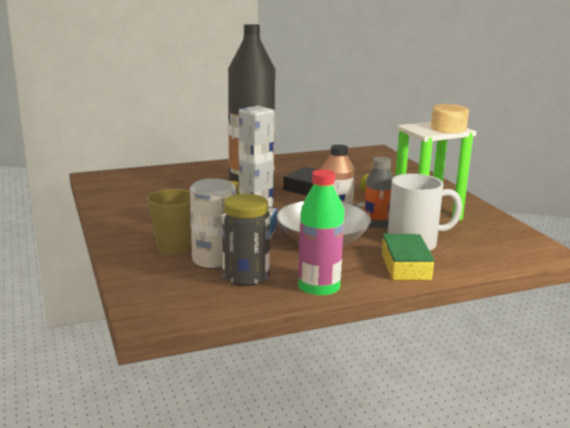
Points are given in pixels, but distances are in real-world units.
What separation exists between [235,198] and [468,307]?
190.6 centimetres

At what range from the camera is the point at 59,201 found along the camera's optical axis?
231.2 centimetres

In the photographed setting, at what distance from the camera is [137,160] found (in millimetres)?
2356

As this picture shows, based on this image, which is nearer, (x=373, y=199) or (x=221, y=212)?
(x=221, y=212)

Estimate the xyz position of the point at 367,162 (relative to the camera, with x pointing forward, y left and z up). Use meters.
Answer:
(1.528, -0.182, 0.113)

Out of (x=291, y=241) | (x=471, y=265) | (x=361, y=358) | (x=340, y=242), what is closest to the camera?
(x=340, y=242)

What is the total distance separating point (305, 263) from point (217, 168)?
566mm

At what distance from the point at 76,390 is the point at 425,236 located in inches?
57.03

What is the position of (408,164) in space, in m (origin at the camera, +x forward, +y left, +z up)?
(1.522, -0.271, 0.109)

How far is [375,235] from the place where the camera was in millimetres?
1154

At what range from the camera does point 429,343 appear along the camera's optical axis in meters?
2.421

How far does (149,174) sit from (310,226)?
59.7cm

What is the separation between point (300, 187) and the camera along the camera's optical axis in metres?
1.326

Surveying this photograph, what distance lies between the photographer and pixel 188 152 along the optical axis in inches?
94.92

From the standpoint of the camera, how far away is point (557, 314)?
8.629ft

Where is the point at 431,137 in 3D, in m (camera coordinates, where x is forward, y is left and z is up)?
(1.136, -0.241, 0.125)

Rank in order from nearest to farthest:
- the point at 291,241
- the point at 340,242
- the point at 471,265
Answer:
the point at 340,242
the point at 471,265
the point at 291,241

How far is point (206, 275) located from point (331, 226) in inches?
8.27

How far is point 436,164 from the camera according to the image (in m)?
1.253

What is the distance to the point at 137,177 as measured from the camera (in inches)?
55.18

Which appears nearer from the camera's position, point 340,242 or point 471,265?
point 340,242

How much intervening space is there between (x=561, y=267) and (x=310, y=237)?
0.411 metres

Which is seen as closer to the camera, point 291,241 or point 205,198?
point 205,198
